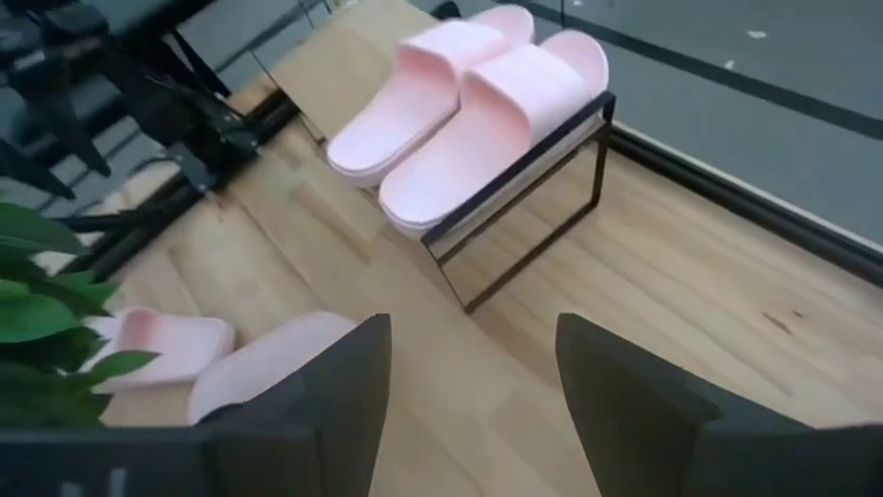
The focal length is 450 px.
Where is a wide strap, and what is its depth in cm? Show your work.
Location: (534, 80)
Edges: (482, 64), (571, 114)
Size in pixels = √((571 − 482)² + (114 − 64)²) = 102 px
Physical size ≈ 8.9 cm
Distance from the camera = focal length × physical size / size in pixels = 450 × 8.9 / 102 = 39.3 cm
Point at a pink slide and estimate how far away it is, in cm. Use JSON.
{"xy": [415, 102], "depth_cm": 43.9}
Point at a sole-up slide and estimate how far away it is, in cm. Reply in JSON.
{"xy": [191, 340], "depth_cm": 57.6}
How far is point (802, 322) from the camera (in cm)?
40.9
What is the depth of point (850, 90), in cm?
142.1
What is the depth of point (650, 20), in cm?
181.7
